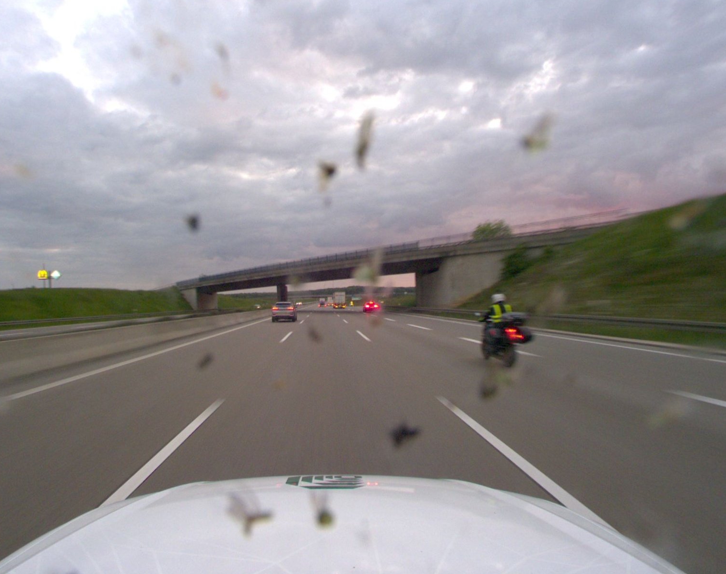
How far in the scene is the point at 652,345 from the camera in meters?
15.3

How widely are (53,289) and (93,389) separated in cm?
6207

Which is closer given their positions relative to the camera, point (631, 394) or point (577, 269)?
point (631, 394)

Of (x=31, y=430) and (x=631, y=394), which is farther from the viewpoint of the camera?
(x=631, y=394)

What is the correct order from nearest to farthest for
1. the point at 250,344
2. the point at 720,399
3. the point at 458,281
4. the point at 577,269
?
the point at 720,399 → the point at 250,344 → the point at 577,269 → the point at 458,281

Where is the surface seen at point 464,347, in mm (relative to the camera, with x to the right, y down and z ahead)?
(3038, 1872, 14783)

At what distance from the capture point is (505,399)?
23.5ft

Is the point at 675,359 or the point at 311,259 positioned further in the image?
the point at 311,259

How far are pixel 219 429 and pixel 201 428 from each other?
0.71 feet

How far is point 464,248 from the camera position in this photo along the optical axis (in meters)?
51.1

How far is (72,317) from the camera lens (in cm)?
4749

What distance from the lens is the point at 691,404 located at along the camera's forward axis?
270 inches

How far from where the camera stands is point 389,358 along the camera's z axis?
1200 cm

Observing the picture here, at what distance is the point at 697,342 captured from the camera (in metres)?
15.6

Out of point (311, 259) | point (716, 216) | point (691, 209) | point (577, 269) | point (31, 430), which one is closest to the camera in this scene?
point (31, 430)

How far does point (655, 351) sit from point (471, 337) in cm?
633

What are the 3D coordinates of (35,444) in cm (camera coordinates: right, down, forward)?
(-355, 167, 464)

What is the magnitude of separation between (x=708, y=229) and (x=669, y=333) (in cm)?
1199

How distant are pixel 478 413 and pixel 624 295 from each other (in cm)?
2211

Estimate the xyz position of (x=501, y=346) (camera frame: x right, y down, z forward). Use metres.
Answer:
(3.13, 1.38, 11.13)

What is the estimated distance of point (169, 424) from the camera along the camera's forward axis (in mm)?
5478

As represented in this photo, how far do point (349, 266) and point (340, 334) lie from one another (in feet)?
144

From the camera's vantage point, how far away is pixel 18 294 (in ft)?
159
